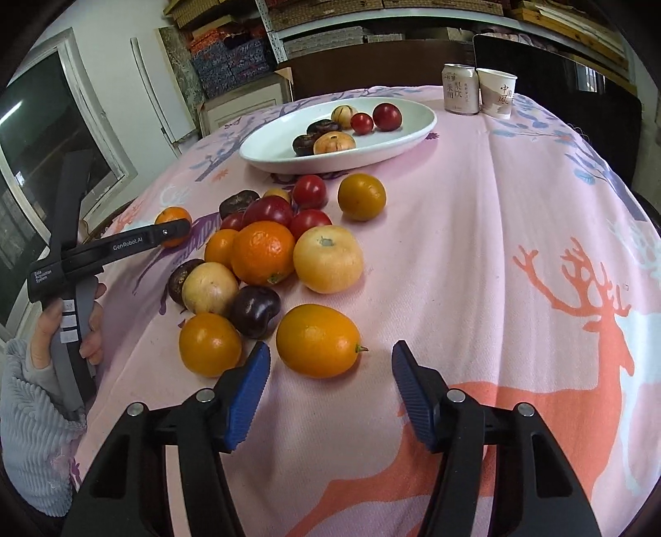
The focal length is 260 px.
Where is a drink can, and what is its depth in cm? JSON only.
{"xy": [457, 92], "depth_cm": 29.1}
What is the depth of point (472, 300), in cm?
12.8
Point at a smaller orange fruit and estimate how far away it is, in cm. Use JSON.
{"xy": [262, 250], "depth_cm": 14.6}
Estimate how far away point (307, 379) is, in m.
0.13
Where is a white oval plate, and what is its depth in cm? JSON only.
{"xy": [267, 150], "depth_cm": 31.2}
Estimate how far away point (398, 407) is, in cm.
10.5
